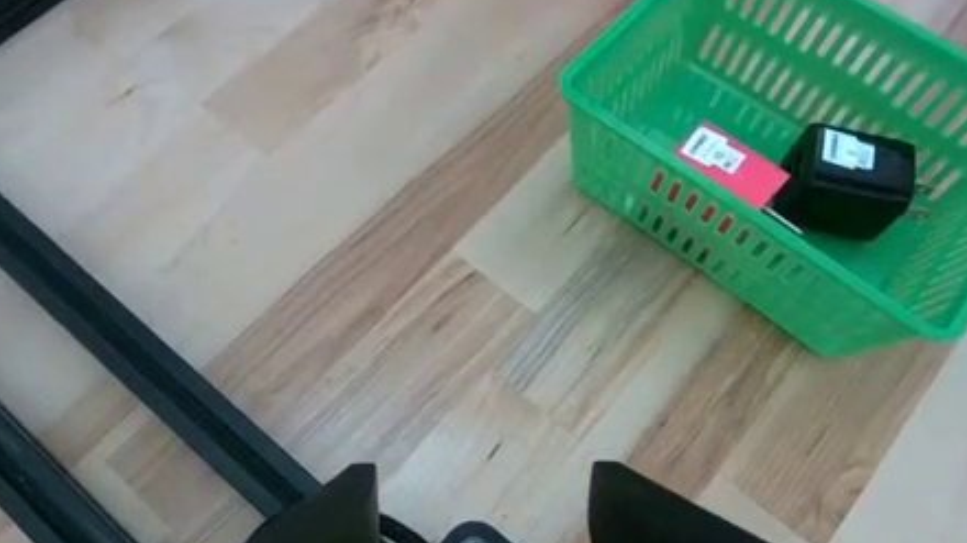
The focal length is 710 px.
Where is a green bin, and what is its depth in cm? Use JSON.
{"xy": [761, 53], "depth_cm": 29.6}
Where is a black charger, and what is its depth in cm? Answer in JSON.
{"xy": [845, 198], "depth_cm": 26.7}
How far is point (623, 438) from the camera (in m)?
0.26
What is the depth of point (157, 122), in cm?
30.7
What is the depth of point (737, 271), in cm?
26.1
